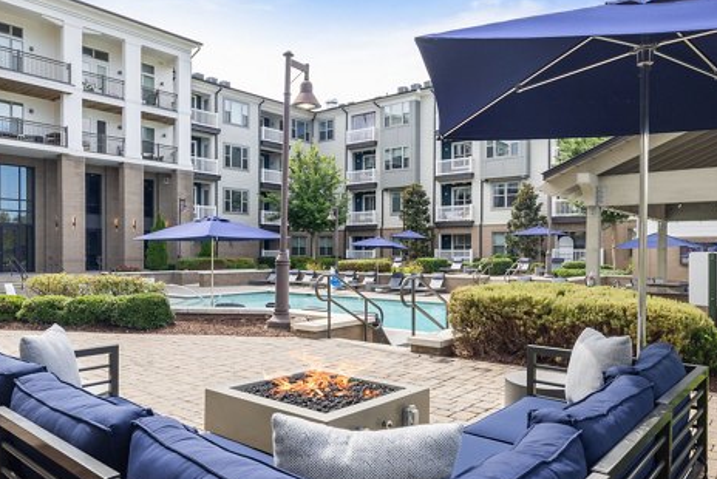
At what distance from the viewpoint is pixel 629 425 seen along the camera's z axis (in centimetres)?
234

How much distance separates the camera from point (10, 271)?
25102 millimetres

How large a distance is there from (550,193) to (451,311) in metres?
4.82

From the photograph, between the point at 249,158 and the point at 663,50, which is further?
the point at 249,158

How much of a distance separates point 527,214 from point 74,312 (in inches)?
961

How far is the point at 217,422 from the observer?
400 centimetres

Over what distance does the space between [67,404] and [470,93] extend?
3313 millimetres

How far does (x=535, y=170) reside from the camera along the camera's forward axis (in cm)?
3224

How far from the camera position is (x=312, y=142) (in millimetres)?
40955

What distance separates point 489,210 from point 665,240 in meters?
18.7

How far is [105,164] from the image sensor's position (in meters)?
28.1

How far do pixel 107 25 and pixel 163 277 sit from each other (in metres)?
12.2

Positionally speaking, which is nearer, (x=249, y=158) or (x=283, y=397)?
(x=283, y=397)

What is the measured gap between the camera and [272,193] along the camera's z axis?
36.6 m

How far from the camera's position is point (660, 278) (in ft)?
49.7

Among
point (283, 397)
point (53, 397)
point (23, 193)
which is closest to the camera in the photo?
point (53, 397)

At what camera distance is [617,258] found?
2790cm

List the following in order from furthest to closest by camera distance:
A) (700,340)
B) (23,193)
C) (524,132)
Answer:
(23,193) > (700,340) > (524,132)

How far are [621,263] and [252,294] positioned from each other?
17465 mm

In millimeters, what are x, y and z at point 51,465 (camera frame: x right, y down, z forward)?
(-1154, 851, 2093)

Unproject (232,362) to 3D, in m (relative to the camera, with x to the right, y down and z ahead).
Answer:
(-1.75, 1.71, 7.90)

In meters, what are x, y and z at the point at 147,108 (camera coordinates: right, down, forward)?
(-10.49, -6.47, 28.63)

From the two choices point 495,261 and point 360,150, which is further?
point 360,150
